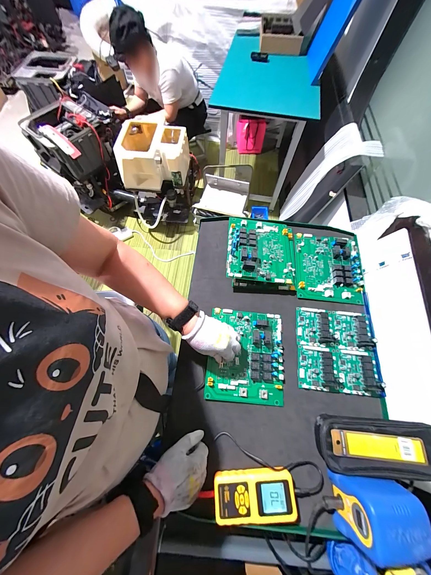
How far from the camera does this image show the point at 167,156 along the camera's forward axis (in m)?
1.189

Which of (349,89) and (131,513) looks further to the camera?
(349,89)

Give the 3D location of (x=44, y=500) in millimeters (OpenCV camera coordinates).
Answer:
(-133, 165, 162)

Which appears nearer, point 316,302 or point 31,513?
point 31,513

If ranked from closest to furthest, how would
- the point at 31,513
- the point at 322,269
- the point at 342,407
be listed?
the point at 31,513, the point at 342,407, the point at 322,269

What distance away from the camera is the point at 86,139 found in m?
1.255

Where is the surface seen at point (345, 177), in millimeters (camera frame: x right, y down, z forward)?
(681, -578, 1100)

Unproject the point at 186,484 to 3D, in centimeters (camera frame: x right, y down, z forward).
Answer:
(-4.9, 32.7, 34.7)

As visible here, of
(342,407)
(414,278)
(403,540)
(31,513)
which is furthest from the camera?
(414,278)

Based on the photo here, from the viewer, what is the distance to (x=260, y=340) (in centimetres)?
49.3

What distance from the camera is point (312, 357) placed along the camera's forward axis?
491 mm

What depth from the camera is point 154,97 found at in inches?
55.45

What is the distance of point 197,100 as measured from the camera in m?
1.470

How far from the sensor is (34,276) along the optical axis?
17.9 cm

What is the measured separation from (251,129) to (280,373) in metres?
2.056

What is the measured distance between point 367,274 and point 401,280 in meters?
0.111

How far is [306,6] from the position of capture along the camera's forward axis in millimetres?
1117

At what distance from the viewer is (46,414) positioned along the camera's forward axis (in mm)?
168

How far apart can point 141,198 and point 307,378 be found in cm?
157.9

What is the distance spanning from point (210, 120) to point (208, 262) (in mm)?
1877

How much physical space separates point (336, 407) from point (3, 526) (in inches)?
20.89

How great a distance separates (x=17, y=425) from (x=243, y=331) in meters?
0.416

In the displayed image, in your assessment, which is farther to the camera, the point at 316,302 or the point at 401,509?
the point at 316,302
